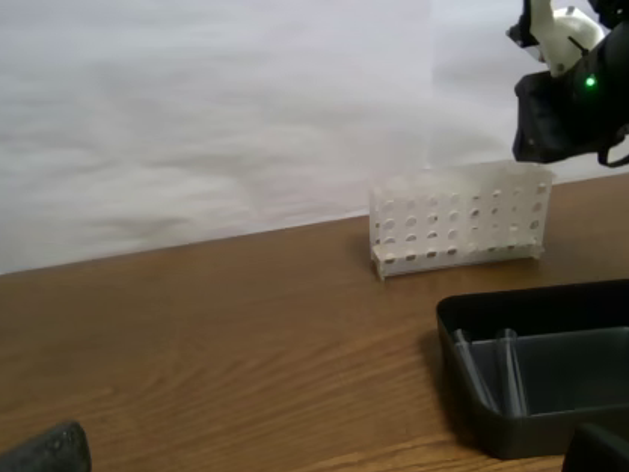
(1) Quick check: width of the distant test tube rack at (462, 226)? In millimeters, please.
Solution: 104 mm
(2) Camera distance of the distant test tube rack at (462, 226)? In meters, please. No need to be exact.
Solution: 0.50 m
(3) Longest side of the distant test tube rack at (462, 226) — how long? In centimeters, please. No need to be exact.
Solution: 19 cm
